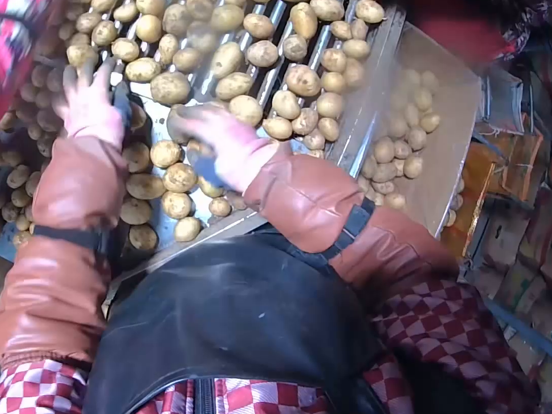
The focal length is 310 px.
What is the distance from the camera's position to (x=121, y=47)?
0.39m

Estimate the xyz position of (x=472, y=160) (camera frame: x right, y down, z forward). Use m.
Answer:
(0.872, -0.188, 1.166)

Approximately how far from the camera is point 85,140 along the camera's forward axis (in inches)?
11.93

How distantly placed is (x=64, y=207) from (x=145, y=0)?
341mm

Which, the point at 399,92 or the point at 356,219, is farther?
the point at 399,92

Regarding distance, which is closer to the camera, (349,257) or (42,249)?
(42,249)

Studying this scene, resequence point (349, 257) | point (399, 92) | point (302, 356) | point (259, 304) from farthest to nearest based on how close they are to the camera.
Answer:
point (399, 92) > point (349, 257) > point (259, 304) > point (302, 356)

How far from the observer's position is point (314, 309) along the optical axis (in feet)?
0.78

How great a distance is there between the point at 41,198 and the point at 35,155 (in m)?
0.21

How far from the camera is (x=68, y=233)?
29.2cm

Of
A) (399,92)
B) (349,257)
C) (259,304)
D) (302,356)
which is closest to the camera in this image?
(302,356)

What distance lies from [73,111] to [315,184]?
32.8 centimetres

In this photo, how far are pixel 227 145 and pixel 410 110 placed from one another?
54.7 cm

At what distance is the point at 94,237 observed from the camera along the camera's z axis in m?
0.31

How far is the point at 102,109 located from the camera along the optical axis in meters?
0.34

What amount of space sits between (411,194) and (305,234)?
50.6 centimetres

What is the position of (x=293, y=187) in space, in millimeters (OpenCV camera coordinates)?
(19, -21, 343)

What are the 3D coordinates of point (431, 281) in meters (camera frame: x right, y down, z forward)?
(0.161, 0.075, 0.286)

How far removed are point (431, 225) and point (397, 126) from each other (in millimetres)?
239

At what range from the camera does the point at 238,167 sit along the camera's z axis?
368mm

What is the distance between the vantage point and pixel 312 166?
0.36m

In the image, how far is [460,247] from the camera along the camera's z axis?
2.742ft

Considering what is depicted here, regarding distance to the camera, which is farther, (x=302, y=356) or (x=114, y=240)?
(x=114, y=240)
